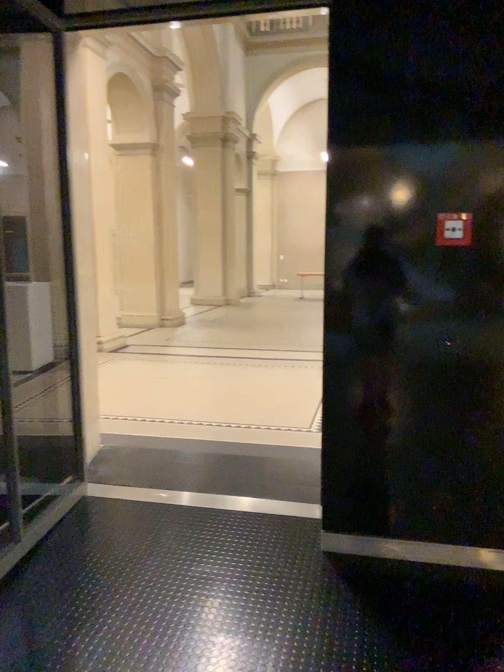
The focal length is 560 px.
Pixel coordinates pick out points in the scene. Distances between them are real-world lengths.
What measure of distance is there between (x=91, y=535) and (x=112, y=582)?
0.39 m

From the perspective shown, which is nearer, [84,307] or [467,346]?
[467,346]

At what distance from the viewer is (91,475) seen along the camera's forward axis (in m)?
3.40

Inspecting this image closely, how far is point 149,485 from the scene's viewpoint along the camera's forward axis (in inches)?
127

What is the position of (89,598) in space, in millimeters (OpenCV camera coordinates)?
(-671, 1083, 2285)

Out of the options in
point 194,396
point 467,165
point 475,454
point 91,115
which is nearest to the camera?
point 467,165

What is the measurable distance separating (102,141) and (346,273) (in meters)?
2.17

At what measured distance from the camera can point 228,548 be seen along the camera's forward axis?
260 cm

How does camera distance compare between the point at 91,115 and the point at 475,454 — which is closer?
the point at 475,454

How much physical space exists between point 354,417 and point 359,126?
1238 mm

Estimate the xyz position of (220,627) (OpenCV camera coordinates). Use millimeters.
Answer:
(-122, 1100, 2092)

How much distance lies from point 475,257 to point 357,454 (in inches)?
38.8

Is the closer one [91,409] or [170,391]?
[91,409]

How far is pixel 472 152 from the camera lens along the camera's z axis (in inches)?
87.0

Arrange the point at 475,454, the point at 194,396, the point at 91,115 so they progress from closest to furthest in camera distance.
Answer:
the point at 475,454 → the point at 91,115 → the point at 194,396

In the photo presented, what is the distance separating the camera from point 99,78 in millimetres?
3609

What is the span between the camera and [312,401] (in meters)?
4.79

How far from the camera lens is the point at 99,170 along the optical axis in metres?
3.70

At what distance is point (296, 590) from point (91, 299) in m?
2.29

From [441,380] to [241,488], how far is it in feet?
4.54

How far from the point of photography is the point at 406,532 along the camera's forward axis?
2.51 m

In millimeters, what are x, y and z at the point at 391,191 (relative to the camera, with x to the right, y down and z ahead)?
(570, -588, 2303)

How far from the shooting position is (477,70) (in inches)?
85.6
